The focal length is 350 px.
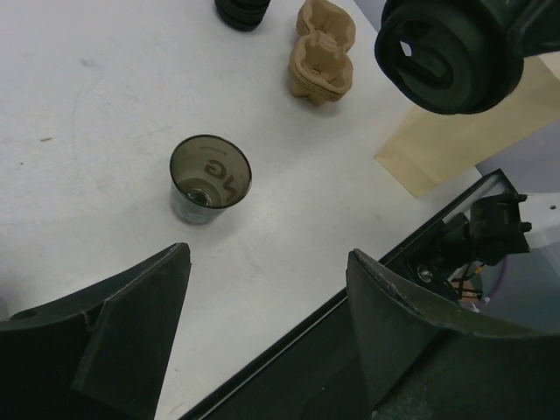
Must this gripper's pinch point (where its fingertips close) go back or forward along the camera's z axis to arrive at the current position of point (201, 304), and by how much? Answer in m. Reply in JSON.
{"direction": "forward", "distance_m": 0.253}

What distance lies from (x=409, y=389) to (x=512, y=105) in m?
0.489

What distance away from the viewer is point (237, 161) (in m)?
0.395

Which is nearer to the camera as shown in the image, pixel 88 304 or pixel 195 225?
pixel 88 304

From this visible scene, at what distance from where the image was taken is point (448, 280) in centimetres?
57.2

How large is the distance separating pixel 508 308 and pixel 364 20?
26.36 inches

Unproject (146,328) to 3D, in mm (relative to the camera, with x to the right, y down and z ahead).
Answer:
(-39, 34, 103)

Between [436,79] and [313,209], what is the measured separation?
331mm

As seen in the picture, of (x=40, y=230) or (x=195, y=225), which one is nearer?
(x=40, y=230)

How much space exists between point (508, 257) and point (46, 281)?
0.773 metres

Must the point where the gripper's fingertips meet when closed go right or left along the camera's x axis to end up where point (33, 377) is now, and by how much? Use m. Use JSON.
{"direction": "left", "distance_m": 0.037}

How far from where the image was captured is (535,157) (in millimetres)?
706

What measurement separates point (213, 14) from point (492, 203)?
21.29 inches

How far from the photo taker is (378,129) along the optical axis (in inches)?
25.61

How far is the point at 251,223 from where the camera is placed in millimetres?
469

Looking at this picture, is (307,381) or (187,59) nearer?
(307,381)

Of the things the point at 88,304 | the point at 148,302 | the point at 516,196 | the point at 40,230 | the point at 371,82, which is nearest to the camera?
the point at 88,304

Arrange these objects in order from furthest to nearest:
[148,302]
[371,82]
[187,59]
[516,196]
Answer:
[371,82], [187,59], [516,196], [148,302]

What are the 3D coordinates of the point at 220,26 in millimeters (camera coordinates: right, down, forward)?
(-97, -319, 582)

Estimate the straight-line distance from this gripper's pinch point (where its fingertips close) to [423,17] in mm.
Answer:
143

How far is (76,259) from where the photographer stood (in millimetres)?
366

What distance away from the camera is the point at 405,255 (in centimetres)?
55.4

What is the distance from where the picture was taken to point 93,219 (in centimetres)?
38.8

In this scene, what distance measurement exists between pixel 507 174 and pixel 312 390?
65.6 cm

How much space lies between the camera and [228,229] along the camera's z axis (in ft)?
1.480

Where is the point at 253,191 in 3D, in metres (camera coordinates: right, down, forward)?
(-0.035, -0.032, 0.488)

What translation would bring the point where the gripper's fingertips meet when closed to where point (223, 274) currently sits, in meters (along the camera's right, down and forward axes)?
(-0.062, 0.058, 0.277)
